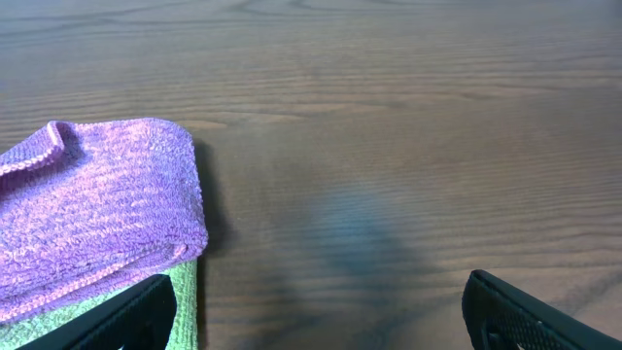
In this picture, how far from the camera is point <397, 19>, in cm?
42 cm.
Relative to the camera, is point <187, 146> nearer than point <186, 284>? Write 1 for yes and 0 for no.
0
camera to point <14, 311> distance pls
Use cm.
15 cm.
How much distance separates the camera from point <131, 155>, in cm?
19 cm.
